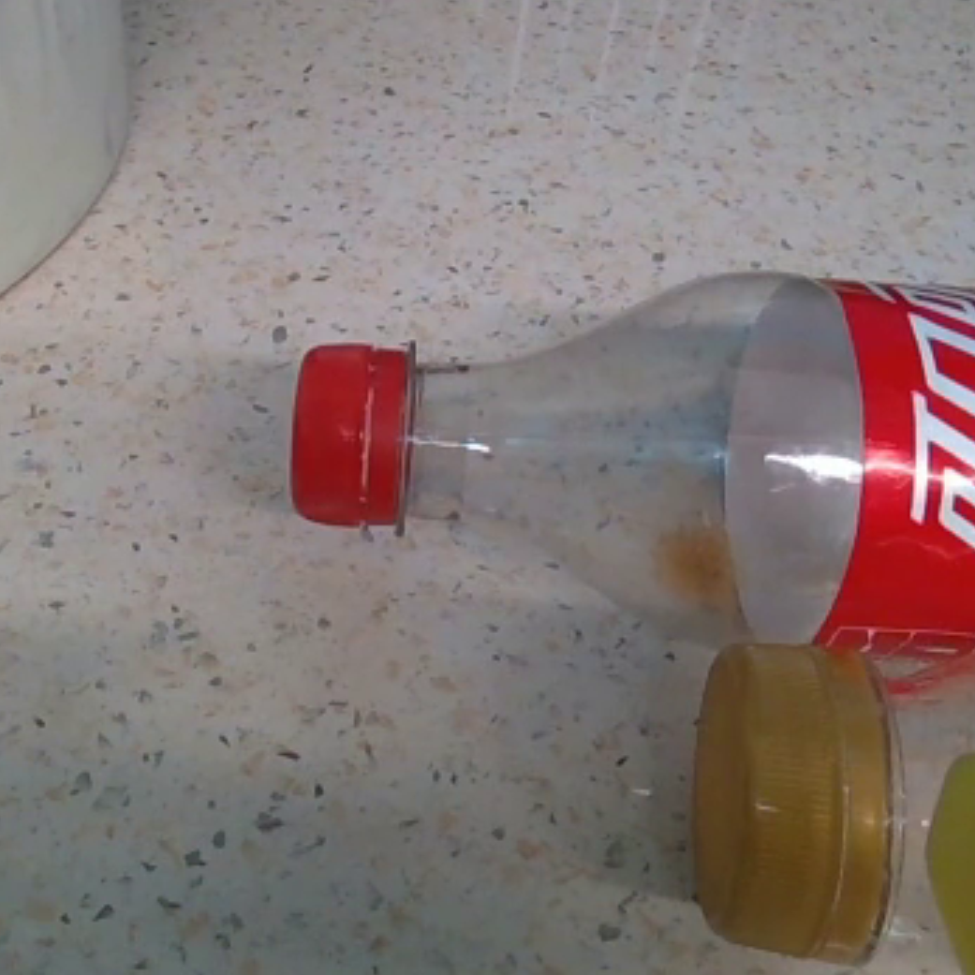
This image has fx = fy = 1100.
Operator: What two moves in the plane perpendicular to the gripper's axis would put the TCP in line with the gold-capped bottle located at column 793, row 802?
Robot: To center the gold-capped bottle located at column 793, row 802 on the tool axis, the gripper moves 0.050 metres to the right and 0.030 metres down.
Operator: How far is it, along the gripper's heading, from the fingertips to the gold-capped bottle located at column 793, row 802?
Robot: Approximately 0.029 metres.
